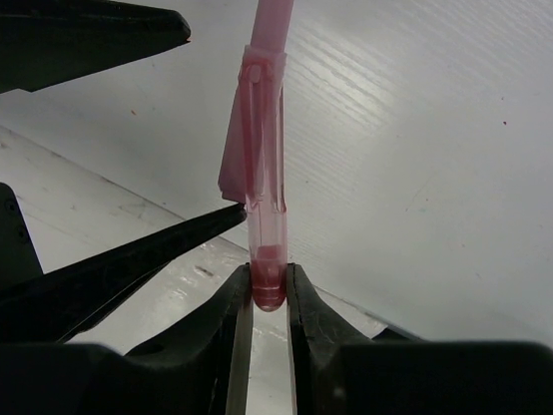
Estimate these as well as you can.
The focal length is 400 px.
Input: Determine whether pixel (428, 294) or pixel (239, 367) is closer to the camera.
Output: Pixel (239, 367).
Input: What's the extra depth of pixel (156, 58) beyond pixel (82, 58)?
Output: Approximately 11.0 cm.
Input: What is the distance between the camera and pixel (390, 325)?
Output: Approximately 37.8 cm.
Input: what is distance of pixel (1, 58) to the camera
Output: Approximately 11.3 cm.
Input: Depth estimate for pixel (149, 48), please.
Output: Approximately 13.2 cm.
